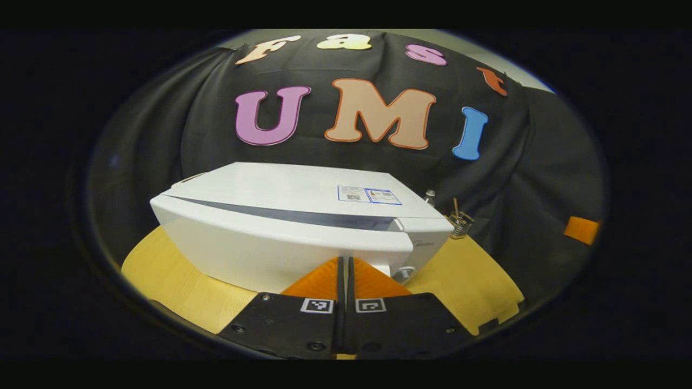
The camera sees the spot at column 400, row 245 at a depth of 14.4 cm.
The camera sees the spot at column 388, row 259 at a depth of 14.5 cm.
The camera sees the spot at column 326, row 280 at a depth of 10.4 cm.
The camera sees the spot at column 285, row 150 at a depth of 56.5 cm.
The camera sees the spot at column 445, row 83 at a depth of 43.5 cm.
